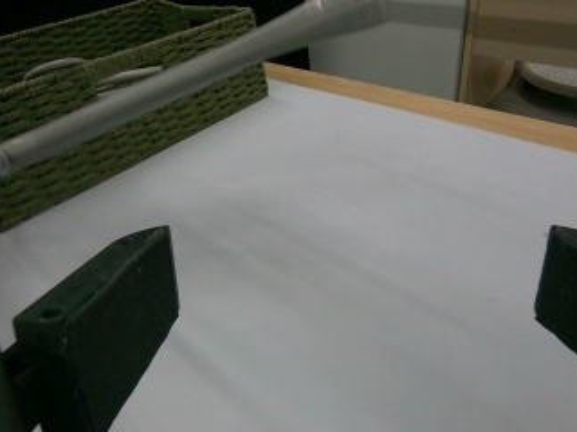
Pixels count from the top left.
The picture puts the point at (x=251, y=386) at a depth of 0.24 m.
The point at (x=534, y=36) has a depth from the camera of 1.18 m.
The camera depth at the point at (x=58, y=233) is 0.40 m.
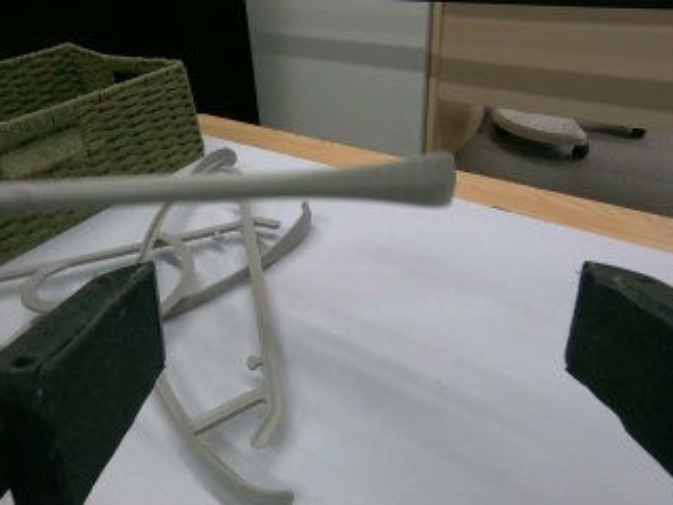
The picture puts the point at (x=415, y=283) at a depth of 0.38 m.
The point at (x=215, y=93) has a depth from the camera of 1.53 m.
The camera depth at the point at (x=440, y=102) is 1.54 m.
